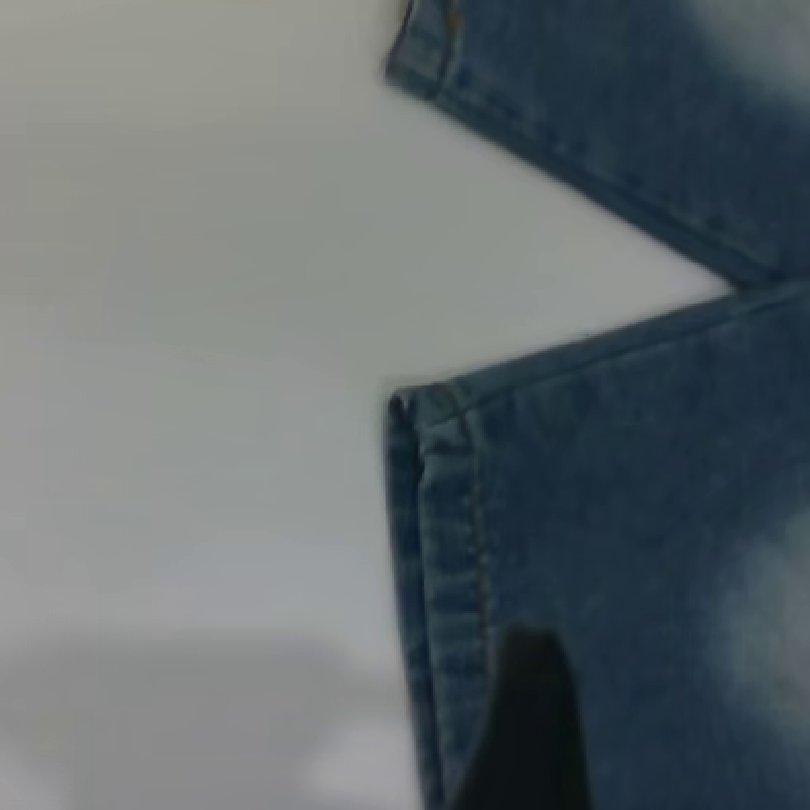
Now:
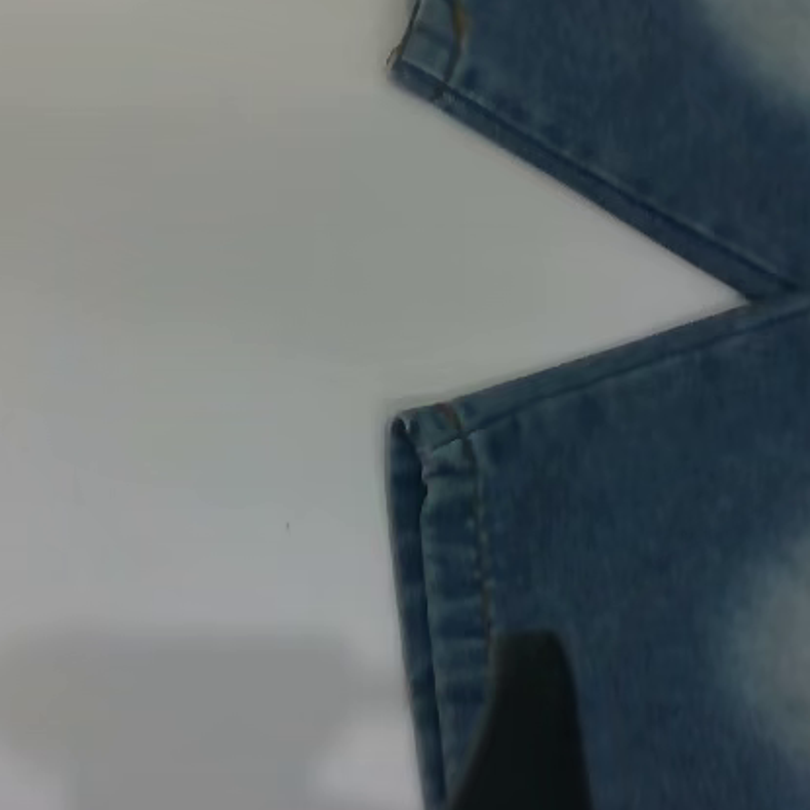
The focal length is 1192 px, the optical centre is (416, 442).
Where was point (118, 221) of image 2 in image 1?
[124, 204]
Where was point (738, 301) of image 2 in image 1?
[727, 289]
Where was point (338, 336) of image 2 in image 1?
[337, 318]
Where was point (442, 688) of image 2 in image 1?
[436, 660]
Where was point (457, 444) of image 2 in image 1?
[454, 422]
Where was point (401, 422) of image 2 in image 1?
[398, 400]
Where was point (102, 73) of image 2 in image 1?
[110, 61]
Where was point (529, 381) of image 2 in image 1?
[522, 364]
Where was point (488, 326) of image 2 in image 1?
[483, 311]
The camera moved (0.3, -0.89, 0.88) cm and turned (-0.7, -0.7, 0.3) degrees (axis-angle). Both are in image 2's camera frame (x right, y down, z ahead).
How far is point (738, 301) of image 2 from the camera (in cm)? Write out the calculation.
Match in image 1: (727, 289)
Lens distortion: small
Without the rotation = (727, 289) rotated by (0.7, 0.7, -0.3) degrees = (742, 272)
Parallax in y = 272 - 301 = -29 px
Pixels from centre = 272 - 442 = -170 px
Depth = (focal length * move down - pixels from centre * move ahead) / parallax = (1192 * (-0.89) - (-170) * 0.88) / (-29) = (-1060.88 - (-149.6)) / (-29) = -911.28 / (-29) = 31.4 cm
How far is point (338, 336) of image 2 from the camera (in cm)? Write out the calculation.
Match in image 1: (337, 318)
Lens distortion: small
Without the rotation = (337, 318) rotated by (0.7, 0.7, -0.3) degrees = (351, 304)
Parallax in y = 304 - 336 = -32 px
Pixels from centre = 304 - 442 = -138 px
Depth = (focal length * move down - pixels from centre * move ahead) / parallax = (1192 * (-0.89) - (-138) * 0.88) / (-32) = (-1060.88 - (-121.44)) / (-32) = -939.44 / (-32) = 29.4 cm
